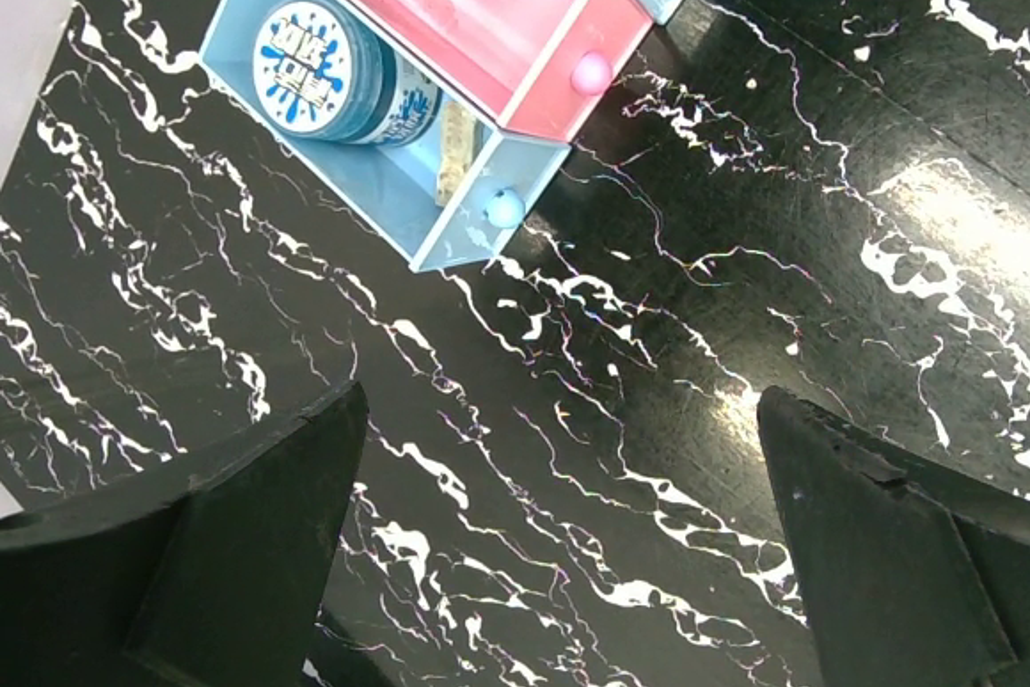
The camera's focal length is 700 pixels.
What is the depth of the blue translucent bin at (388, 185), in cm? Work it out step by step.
Real size ≈ 18.3 cm
Edge pixels: (215, 15), (516, 227)
Size in pixels = √((516 - 215)² + (227 - 15)²) = 368 px
Distance from the camera = focal length · real size / size in pixels = 700 · 18.3 / 368 = 34.8 cm
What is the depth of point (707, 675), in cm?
36.0
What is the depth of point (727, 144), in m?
0.330
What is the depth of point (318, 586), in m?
0.122
